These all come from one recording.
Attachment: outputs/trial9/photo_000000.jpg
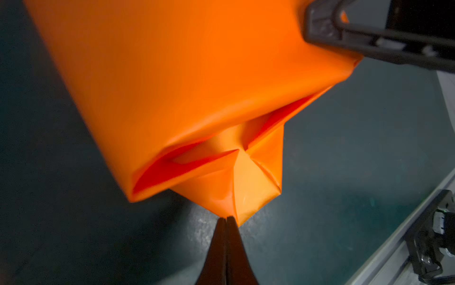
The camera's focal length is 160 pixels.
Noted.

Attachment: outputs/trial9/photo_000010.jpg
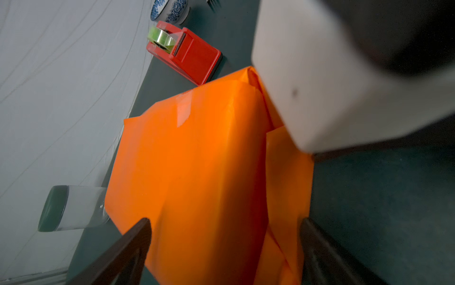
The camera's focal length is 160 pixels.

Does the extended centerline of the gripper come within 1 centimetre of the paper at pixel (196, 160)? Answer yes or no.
No
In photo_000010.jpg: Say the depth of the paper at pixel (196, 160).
I'd estimate 10.3 centimetres.
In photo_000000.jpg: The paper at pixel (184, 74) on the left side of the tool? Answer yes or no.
Yes
